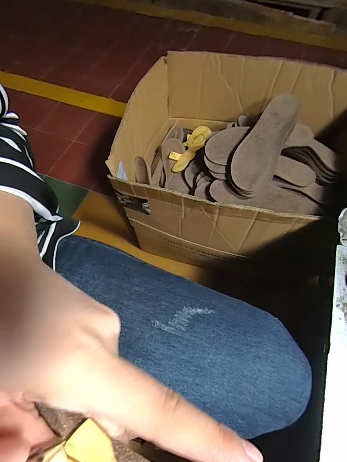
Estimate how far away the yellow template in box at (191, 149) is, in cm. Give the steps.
Opposite edges: (207, 127), (172, 171)
Actual span ≈ 16.1 cm
Span in pixels = √((207 - 172)² + (171 - 127)²) = 56 px
Focal length ≈ 250 px
Distance = focal length × actual span / span in pixels = 250 × 16.1 / 56 = 71.9 cm
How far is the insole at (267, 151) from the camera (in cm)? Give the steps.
Opposite edges: (285, 93), (241, 195)
Actual span ≈ 24.4 cm
Span in pixels = √((285 - 241)² + (195 - 93)²) = 111 px
Distance = focal length × actual span / span in pixels = 250 × 24.4 / 111 = 55.0 cm
